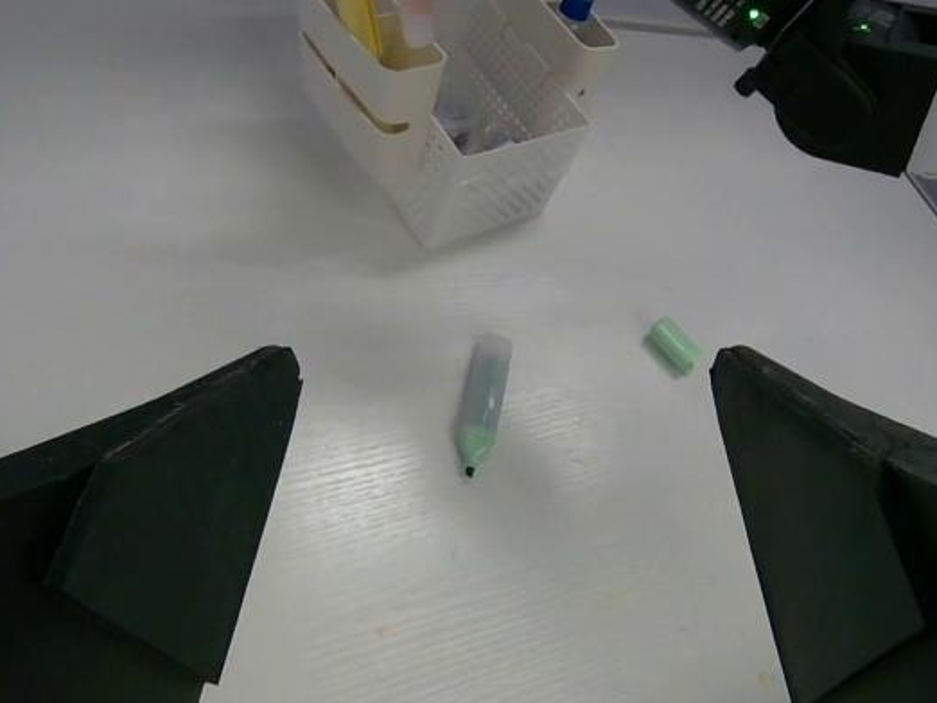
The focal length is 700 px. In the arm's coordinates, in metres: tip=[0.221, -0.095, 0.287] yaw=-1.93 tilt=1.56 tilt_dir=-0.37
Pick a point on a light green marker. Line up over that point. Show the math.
Light green marker: at (480, 407)
Spot straight below the gripper: (337, 635)
Error right in the picture ~ 0.069 m
Error up in the picture ~ 0.138 m
Picture right, in the arm's axes = (cos(yaw), sin(yaw)) = (cos(-1.93), sin(-1.93)) = (-0.352, -0.936)
Picture up, in the arm's axes = (-sin(yaw), cos(yaw)) = (0.936, -0.352)
Move = error right * picture right + error up * picture up = 0.069 * (-0.352, -0.936) + 0.138 * (0.936, -0.352) = (0.105, -0.113) m
Goal = tip + move = (0.221, -0.095) + (0.105, -0.113) = (0.326, -0.208) m
Length of the move = sqrt(0.105**2 + (-0.113)**2) = 0.154 m
Lined up before moving (within 0.02 m)? 0.154 >= 0.02, so no
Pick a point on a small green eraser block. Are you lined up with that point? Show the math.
Small green eraser block: at (666, 336)
Spot straight below the gripper: (337, 635)
Error right in the picture ~ 0.210 m
Error up in the picture ~ 0.219 m
Picture right, in the arm's axes = (cos(yaw), sin(yaw)) = (cos(-1.93), sin(-1.93)) = (-0.352, -0.936)
Picture up, in the arm's axes = (-sin(yaw), cos(yaw)) = (0.936, -0.352)
Move = error right * picture right + error up * picture up = 0.210 * (-0.352, -0.936) + 0.219 * (0.936, -0.352) = (0.131, -0.274) m
Goal = tip + move = (0.221, -0.095) + (0.131, -0.274) = (0.352, -0.369) m
Length of the move = sqrt(0.131**2 + (-0.274)**2) = 0.304 m
Lined up (within 0.02 m)? 0.304 >= 0.02, so no
